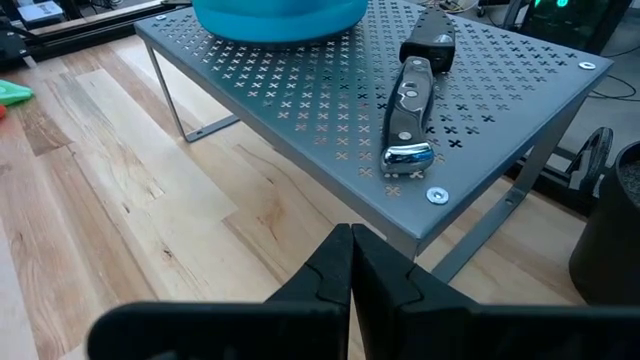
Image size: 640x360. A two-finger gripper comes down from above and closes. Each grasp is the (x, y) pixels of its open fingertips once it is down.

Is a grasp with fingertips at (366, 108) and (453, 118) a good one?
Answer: Yes

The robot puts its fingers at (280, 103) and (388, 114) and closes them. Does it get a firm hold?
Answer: No

